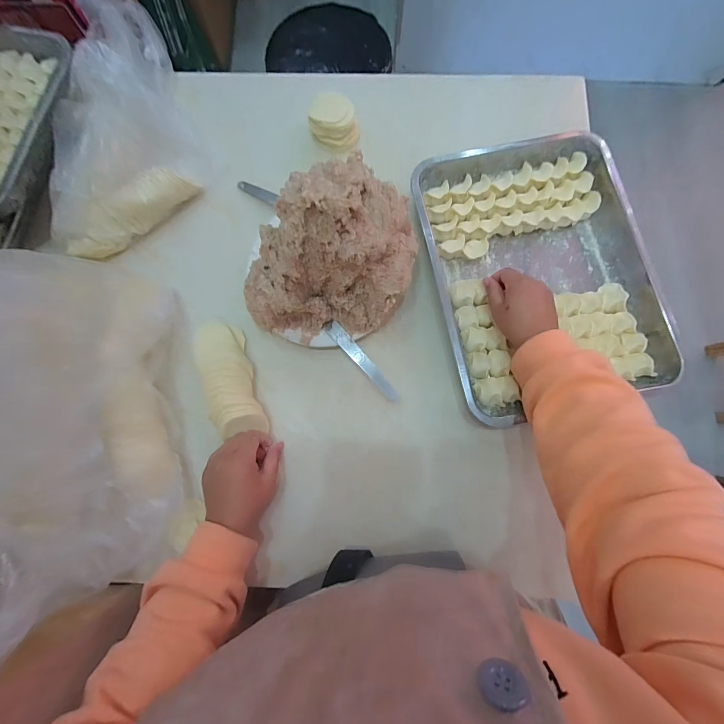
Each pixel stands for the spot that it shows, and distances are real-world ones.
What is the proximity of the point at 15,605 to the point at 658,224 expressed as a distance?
6.383 feet

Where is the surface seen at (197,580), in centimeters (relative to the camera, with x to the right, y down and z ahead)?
(-16.5, 21.9, 33.5)

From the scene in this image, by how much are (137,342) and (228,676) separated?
0.40 m

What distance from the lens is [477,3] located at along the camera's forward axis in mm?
1276

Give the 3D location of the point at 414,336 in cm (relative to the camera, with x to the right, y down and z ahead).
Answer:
(7.7, -3.8, 49.4)

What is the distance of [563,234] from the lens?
51.4 cm

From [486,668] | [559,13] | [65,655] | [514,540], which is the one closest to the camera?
[486,668]

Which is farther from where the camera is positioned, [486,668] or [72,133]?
[72,133]

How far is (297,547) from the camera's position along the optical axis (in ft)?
1.43

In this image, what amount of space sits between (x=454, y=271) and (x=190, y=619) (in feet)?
1.72

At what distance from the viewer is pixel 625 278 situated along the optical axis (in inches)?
18.92

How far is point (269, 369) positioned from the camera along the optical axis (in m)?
0.48

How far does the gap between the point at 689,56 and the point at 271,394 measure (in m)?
2.12

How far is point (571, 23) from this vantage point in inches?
52.35

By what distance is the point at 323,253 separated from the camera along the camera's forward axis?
401 mm

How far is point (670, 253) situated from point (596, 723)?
172.1 cm

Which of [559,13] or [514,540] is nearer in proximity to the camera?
[514,540]

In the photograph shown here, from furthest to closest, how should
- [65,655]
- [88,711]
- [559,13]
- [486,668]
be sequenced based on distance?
[559,13], [65,655], [88,711], [486,668]

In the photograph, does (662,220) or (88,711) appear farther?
(662,220)

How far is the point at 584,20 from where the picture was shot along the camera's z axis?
4.317 feet

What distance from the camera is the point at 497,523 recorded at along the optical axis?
44.3cm

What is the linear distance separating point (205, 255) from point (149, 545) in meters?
0.41

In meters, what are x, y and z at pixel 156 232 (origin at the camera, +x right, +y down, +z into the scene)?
(-0.325, -0.205, 0.527)
